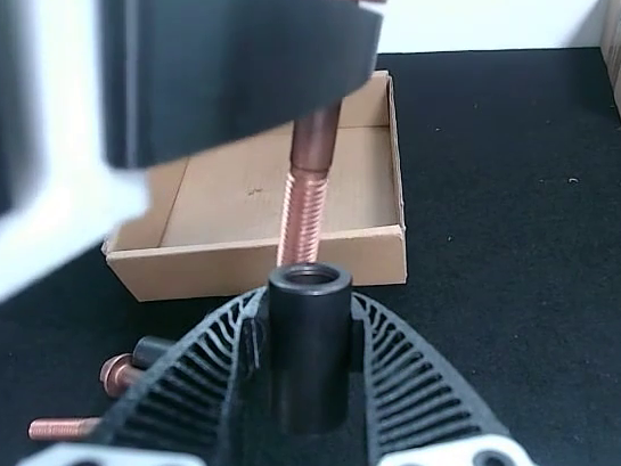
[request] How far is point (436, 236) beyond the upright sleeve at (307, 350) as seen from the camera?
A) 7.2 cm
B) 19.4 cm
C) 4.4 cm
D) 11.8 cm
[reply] B)
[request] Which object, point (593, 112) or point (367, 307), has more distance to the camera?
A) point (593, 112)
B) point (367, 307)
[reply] A)
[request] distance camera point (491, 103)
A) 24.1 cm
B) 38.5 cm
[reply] B)
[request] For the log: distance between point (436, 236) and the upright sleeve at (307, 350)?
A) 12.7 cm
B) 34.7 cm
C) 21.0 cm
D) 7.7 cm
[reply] C)
